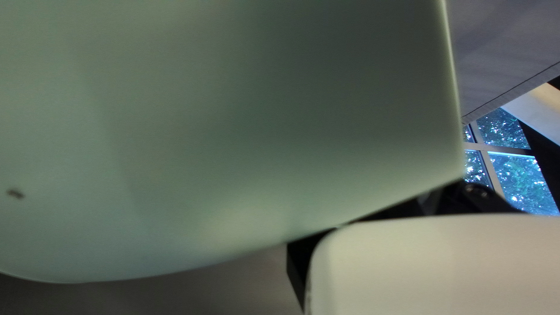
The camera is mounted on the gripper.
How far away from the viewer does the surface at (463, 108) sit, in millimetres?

632

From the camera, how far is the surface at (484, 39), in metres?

0.450

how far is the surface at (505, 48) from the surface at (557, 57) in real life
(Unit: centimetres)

8.7

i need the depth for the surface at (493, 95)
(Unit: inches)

22.7

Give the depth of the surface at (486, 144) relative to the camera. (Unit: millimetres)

1595

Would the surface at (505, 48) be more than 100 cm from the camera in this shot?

No.

